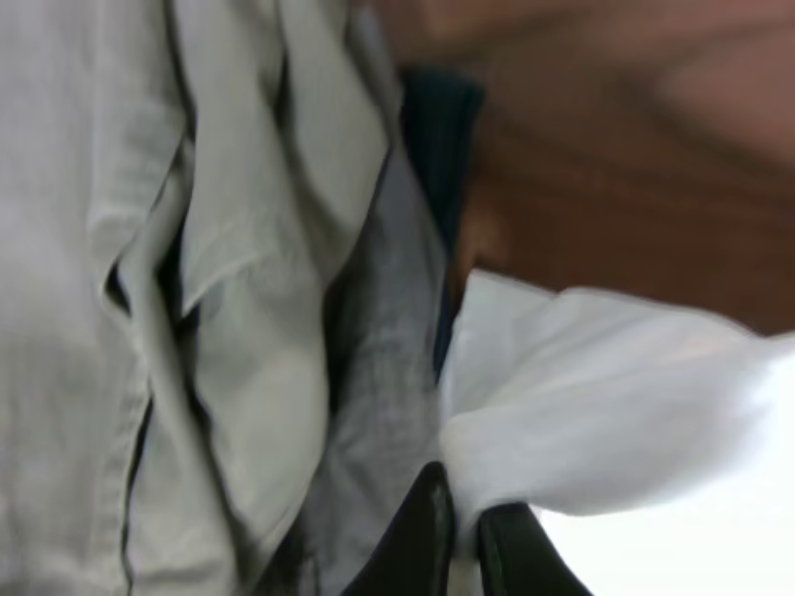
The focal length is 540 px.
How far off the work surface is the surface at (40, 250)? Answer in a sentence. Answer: It's 3.6 inches up.
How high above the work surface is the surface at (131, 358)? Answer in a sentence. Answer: It's 3.9 inches up.
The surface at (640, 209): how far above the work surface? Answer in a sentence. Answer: It's 0.0 inches up.
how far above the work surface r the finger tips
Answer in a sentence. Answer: The tips are 5.9 inches up.
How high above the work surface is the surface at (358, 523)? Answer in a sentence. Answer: Its height is 3.3 inches.
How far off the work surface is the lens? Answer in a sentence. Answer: The camera is at 9.7 inches.
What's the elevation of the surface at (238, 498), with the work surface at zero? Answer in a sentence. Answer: Its height is 4.1 inches.
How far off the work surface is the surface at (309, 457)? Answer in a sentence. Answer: Its height is 3.9 inches.
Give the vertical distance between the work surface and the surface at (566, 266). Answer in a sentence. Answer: Its height is 0.0 inches.
